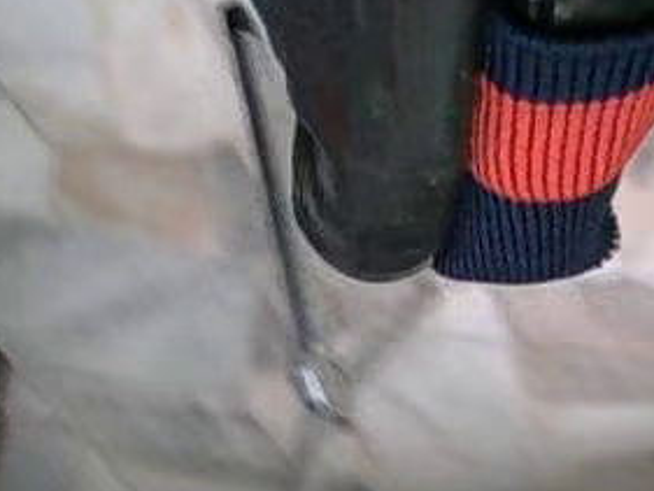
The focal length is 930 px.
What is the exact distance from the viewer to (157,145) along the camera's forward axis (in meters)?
1.037

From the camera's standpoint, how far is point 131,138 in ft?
3.391

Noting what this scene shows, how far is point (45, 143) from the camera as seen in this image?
1.051 meters

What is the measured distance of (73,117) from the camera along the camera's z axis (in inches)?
40.29

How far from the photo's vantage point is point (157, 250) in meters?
1.141

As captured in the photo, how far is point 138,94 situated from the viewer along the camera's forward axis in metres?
0.996

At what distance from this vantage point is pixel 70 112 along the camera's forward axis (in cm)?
102.2

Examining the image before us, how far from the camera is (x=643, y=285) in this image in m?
1.089

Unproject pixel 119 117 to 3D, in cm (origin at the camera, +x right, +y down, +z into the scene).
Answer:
(-21.1, -13.1, 101.7)

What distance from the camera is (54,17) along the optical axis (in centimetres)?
95.2
